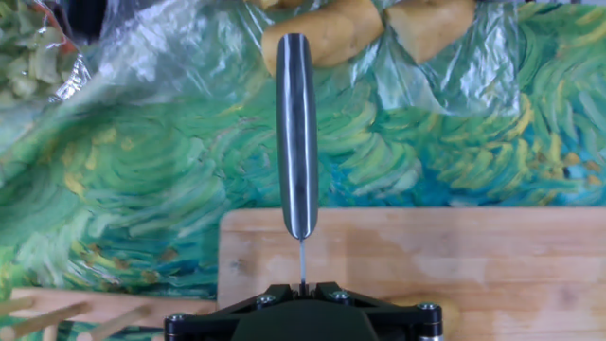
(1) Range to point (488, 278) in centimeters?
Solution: 32.9 cm
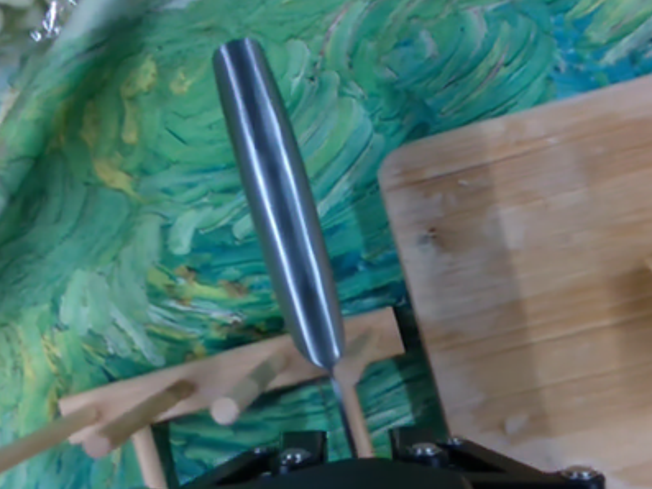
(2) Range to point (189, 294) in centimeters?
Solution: 35.0 cm
